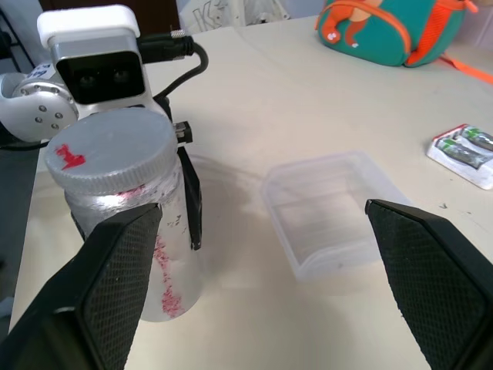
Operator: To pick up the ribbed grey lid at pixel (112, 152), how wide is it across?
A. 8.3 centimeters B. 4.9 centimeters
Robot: B
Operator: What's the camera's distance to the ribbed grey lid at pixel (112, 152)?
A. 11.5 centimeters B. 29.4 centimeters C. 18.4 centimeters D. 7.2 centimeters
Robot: A
